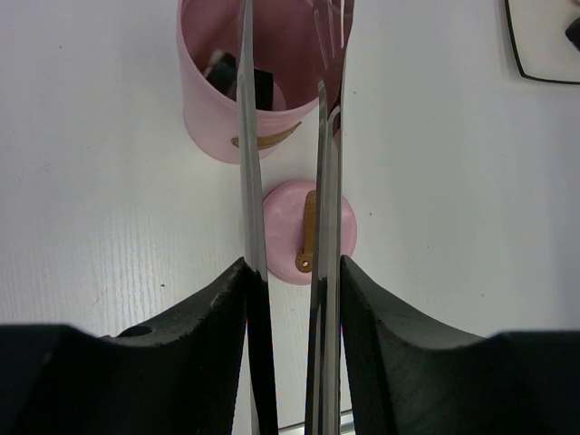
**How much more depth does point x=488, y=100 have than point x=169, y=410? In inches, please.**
Approx. 15.2 in.

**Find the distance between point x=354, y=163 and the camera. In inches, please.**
Approx. 15.5 in.

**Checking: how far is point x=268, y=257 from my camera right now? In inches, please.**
Approx. 13.6 in.

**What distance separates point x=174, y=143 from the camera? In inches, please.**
Approx. 13.5 in.

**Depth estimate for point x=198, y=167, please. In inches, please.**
Approx. 13.7 in.

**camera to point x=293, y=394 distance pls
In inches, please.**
Approx. 14.3 in.

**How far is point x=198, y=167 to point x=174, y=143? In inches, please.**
Approx. 1.3 in.

